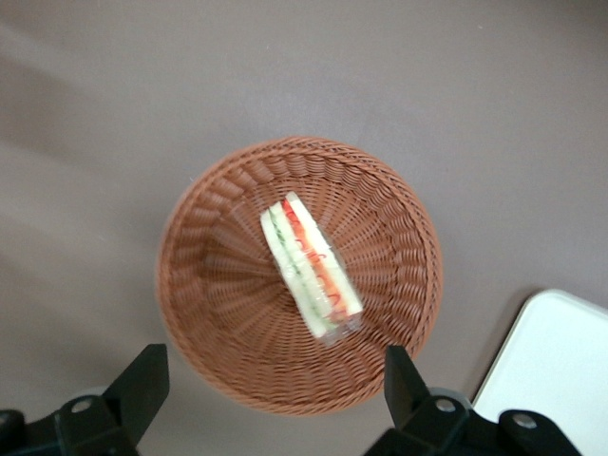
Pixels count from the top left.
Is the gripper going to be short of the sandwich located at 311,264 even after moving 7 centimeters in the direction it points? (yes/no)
yes
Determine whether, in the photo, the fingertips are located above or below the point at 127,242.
below
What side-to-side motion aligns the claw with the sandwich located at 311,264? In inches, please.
0.7 right
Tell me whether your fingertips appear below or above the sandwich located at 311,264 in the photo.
below
